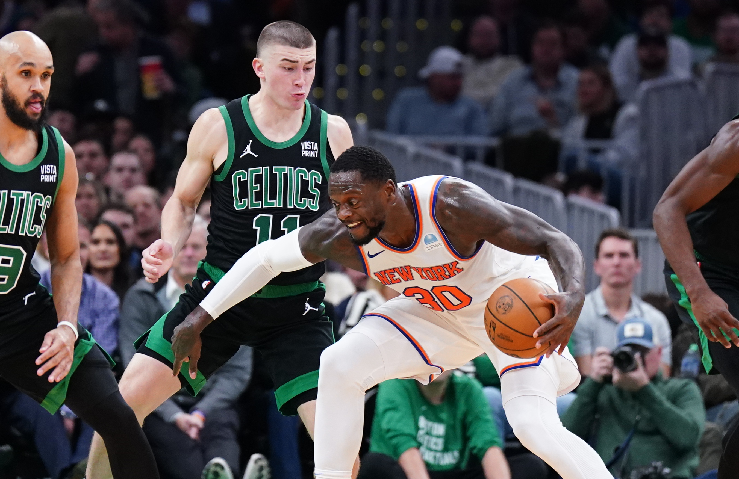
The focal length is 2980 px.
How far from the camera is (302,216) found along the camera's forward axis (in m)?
12.4

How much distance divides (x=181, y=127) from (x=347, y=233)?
14107mm

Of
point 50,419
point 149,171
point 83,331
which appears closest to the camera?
point 83,331

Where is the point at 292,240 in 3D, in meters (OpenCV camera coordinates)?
(-0.29, 0.00, 11.21)

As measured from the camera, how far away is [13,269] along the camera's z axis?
34.1ft

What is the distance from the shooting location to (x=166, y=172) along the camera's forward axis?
23.2 meters

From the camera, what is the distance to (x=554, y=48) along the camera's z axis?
26.2 metres

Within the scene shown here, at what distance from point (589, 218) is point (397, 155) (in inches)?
114

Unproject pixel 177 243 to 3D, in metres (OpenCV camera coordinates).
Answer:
(-0.77, 0.02, 11.94)

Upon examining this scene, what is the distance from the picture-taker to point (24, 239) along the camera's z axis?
410 inches

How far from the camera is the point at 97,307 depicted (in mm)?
17819

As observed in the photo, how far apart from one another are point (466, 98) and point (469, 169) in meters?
3.75

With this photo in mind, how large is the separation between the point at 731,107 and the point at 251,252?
37.1 feet

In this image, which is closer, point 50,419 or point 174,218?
point 174,218

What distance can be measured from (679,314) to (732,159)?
0.87 meters

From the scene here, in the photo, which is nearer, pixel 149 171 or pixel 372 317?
pixel 372 317

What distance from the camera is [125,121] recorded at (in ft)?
77.2

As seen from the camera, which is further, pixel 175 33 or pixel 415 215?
pixel 175 33

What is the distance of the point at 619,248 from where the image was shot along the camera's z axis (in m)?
18.2

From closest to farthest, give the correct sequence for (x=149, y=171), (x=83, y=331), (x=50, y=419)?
(x=83, y=331) < (x=50, y=419) < (x=149, y=171)

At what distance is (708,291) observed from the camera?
38.5 feet

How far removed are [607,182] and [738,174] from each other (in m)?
11.1

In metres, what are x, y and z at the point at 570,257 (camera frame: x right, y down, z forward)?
(0.69, 0.06, 10.25)
